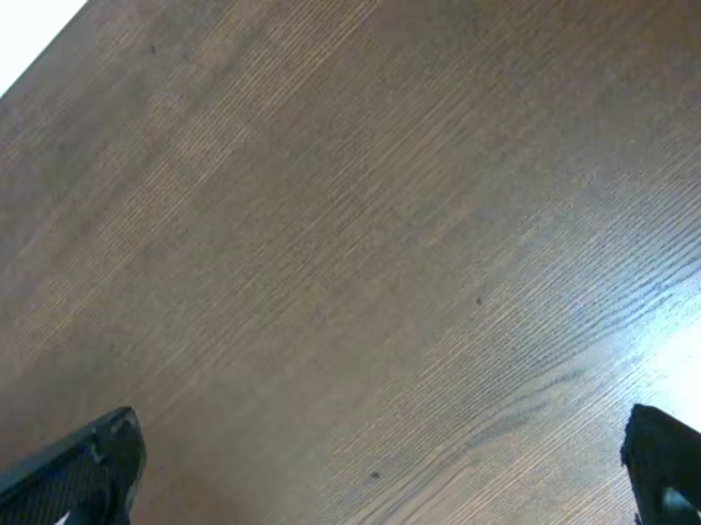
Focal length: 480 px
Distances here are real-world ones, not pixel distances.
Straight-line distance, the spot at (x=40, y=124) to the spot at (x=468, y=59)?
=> 0.304 m
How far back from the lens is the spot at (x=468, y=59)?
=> 0.307 m
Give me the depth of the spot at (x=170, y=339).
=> 0.346 m
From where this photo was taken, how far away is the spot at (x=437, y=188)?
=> 0.315 m
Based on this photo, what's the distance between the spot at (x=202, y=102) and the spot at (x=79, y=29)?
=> 0.103 m
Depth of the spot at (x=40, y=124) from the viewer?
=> 0.347 m
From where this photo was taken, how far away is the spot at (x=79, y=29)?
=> 0.338 m
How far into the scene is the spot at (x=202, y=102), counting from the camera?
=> 0.331 m
